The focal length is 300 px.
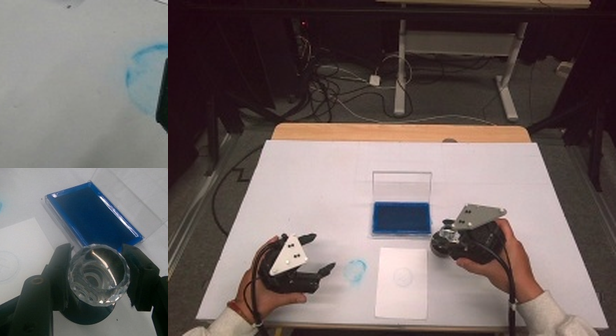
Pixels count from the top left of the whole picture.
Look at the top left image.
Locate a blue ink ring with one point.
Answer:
(145, 70)

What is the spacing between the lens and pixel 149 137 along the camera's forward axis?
0.477ft

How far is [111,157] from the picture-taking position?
0.14 metres

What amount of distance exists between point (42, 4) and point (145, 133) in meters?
0.11

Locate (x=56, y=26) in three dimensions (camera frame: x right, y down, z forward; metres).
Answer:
(-0.018, -0.037, 0.192)

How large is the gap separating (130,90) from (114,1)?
7.0cm

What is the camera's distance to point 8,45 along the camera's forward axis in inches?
7.33

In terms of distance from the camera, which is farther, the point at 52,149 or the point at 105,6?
the point at 105,6

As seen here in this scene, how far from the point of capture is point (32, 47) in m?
0.18

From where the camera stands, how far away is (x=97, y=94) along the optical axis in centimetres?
16.1

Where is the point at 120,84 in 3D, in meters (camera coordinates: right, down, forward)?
(0.019, 0.000, 0.164)

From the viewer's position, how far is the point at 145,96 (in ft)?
0.52

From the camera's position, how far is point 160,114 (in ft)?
0.37

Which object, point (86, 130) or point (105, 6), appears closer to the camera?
point (86, 130)

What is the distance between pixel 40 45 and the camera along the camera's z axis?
0.18 meters

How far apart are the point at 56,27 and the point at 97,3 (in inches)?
1.30

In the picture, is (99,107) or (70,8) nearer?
(99,107)
